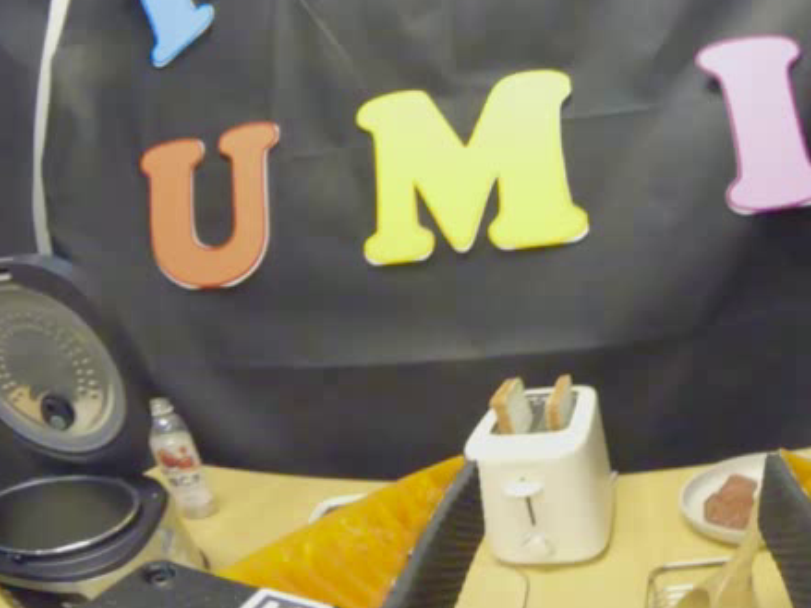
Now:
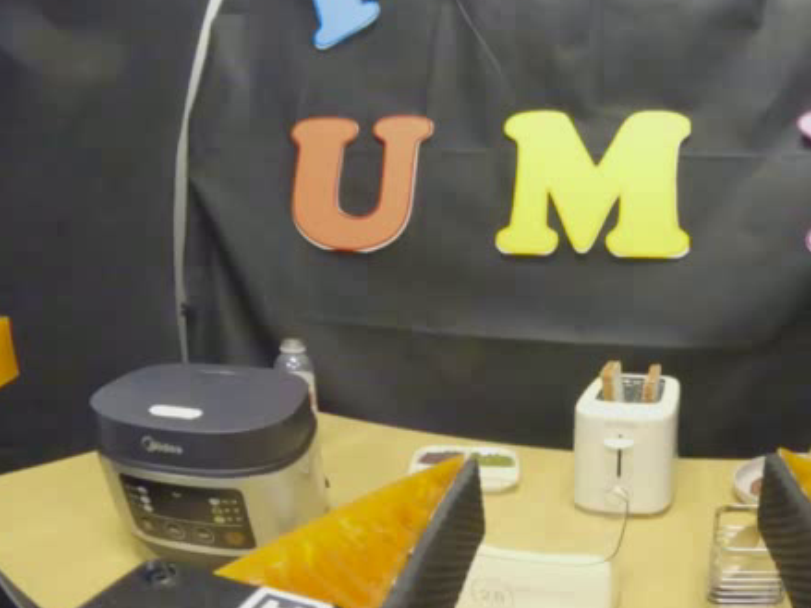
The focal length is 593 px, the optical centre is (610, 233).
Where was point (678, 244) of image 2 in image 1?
[575, 225]
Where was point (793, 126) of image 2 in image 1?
[692, 66]
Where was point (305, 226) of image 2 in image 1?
[167, 266]
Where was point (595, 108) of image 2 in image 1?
[457, 79]
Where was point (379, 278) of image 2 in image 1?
[251, 312]
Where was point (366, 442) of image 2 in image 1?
[268, 499]
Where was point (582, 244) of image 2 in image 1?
[463, 241]
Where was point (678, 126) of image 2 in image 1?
[556, 86]
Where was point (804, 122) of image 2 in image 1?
[704, 59]
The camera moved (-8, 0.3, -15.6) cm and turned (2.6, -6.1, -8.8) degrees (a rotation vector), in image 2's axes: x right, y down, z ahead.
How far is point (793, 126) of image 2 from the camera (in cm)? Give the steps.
Same point in image 1: (692, 66)
Lens distortion: too large to triangulate
Depth by eye ~ 104.5 cm
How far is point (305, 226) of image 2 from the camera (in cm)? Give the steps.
Same point in image 1: (167, 266)
Lens distortion: too large to triangulate
Depth by eye ~ 101.8 cm
